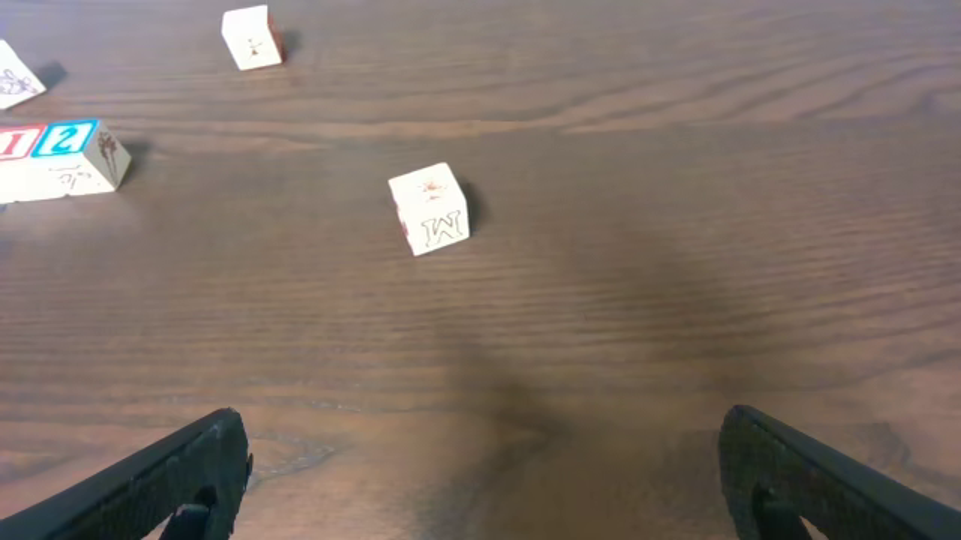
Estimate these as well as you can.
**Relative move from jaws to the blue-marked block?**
23.1 centimetres left, 2.4 centimetres up and 20.1 centimetres forward in the gripper frame.

